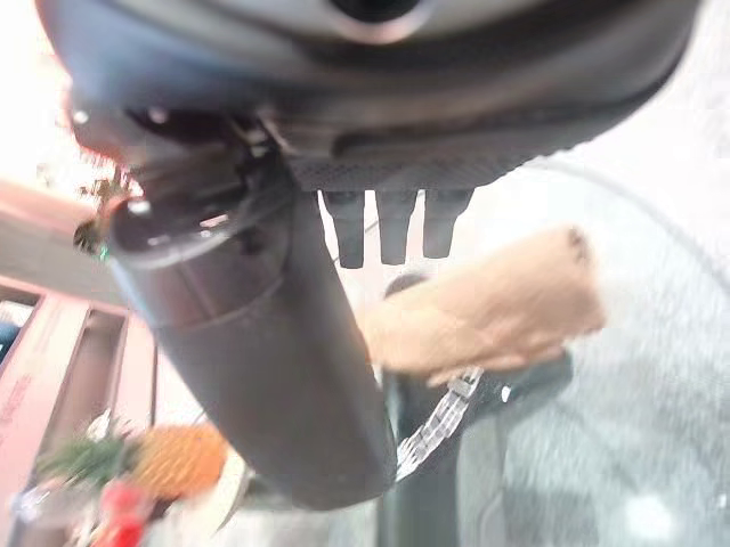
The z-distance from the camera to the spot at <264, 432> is 84 mm.
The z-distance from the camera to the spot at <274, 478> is 95 mm.
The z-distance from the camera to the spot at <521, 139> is 57 mm.
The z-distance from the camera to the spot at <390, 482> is 117 mm.
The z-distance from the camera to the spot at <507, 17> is 45 mm.
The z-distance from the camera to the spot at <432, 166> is 65 mm.
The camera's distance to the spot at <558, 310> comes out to 256 mm.
